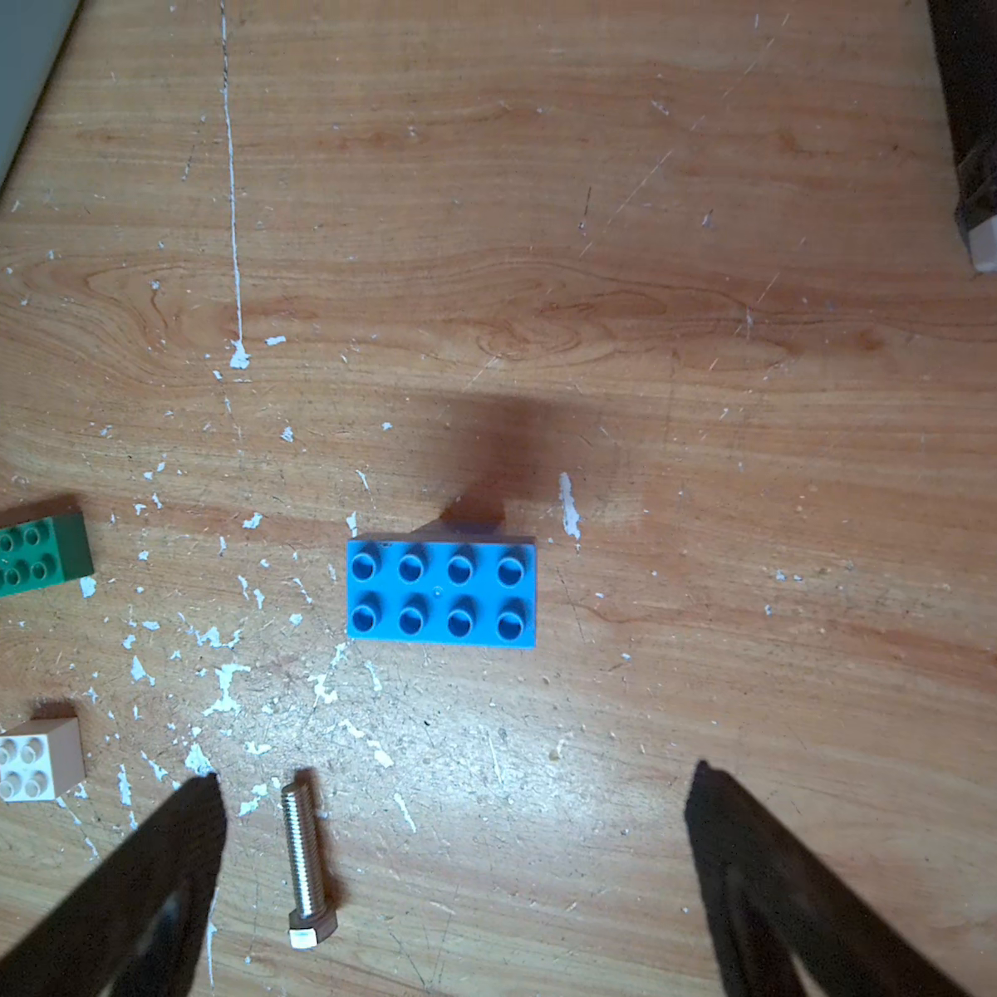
Q: Along the approach axis only, how far from the fingertips to the green eight-stud brick near (32, 555) in centimetres? Tell me briefly.
A: 17.2 cm.
Q: The green eight-stud brick near (32, 555), left of the hand or right of it? Answer in a sentence.
A: For the green eight-stud brick near (32, 555), it's left.
Q: from the fingertips, is the wide blue lego brick near (453, 590) under 4 cm away
A: no
